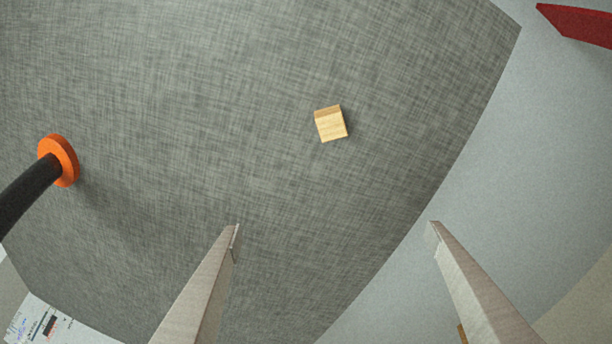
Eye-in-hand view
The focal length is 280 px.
the point at (454, 6) left or right of hand: right
Own-frame vertical end effector shift toward the point at (454, 6): up
end effector to the point at (454, 6) axial: 20.1 cm
